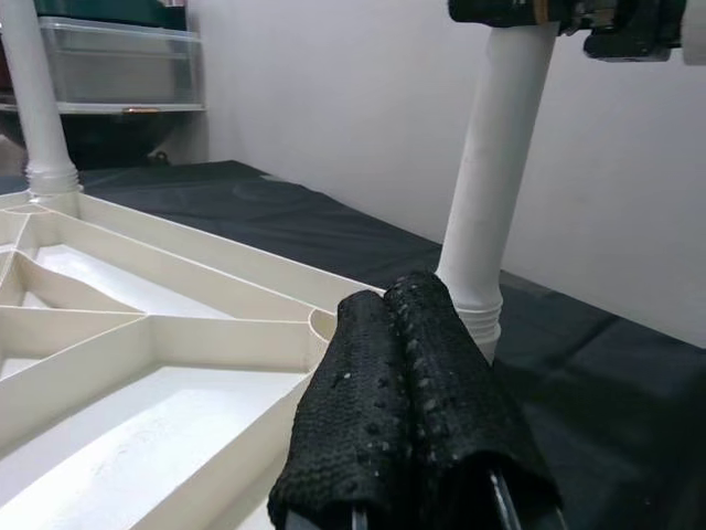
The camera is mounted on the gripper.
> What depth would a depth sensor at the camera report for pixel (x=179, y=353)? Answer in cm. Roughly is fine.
29
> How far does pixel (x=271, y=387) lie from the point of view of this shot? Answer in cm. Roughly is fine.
28
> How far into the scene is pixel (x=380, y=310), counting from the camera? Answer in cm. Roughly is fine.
9
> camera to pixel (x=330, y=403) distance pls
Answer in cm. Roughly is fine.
6
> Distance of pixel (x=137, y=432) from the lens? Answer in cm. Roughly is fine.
24
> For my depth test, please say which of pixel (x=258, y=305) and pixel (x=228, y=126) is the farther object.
pixel (x=228, y=126)
